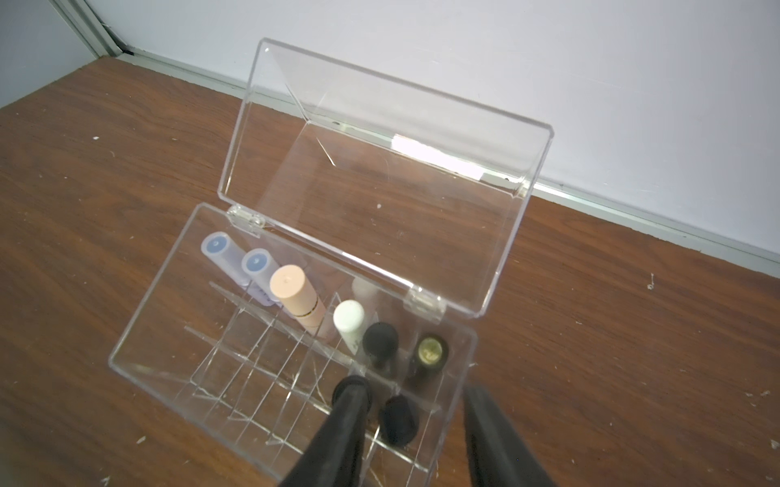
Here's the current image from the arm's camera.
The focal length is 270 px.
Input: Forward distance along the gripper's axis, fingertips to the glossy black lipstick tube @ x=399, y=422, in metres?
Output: 0.024 m
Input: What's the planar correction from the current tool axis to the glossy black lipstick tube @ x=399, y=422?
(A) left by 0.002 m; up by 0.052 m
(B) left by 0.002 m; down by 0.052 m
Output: (B)
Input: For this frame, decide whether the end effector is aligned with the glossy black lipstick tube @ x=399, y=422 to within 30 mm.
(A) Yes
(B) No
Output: (B)
